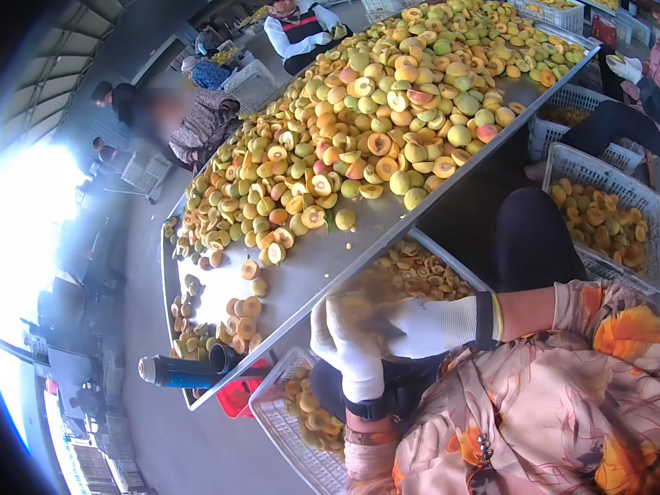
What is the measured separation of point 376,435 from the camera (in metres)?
0.277

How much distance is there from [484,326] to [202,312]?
3.142ft

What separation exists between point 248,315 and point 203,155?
104.4 cm

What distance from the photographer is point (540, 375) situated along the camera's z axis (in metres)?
0.145

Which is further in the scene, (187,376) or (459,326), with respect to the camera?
(187,376)

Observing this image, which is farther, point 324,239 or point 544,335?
point 324,239

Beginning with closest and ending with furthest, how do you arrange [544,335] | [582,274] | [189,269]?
[544,335], [582,274], [189,269]

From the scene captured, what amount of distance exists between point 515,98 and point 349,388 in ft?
3.156

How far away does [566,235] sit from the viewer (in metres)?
0.323

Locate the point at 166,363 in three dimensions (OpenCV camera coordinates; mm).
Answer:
(-500, 329, 580)

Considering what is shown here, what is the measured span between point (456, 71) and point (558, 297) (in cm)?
63.7

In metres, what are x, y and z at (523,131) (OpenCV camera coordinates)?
(0.836, -0.535, 0.799)

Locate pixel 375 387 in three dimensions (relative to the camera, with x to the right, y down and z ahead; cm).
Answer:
(5.4, 18.1, 29.0)

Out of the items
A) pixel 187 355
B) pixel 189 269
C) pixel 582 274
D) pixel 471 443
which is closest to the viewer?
pixel 471 443

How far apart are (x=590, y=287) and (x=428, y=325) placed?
0.728ft

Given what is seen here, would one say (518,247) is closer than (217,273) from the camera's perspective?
Yes

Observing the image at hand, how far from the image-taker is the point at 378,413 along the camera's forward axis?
0.934 ft

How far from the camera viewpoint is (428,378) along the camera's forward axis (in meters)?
0.394

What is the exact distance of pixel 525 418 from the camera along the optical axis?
0.129 m

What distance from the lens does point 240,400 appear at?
3.038ft

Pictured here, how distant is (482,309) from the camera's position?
251 mm

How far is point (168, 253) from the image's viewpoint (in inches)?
46.98

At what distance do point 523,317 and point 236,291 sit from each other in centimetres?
80.4
